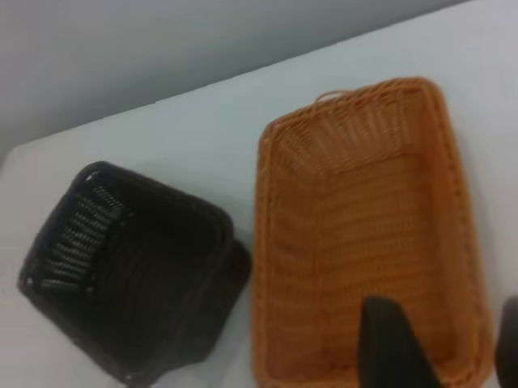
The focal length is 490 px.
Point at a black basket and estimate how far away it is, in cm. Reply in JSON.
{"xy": [95, 258], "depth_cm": 73.7}
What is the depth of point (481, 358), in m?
0.381
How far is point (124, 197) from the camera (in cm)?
71.2
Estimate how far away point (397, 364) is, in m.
0.088
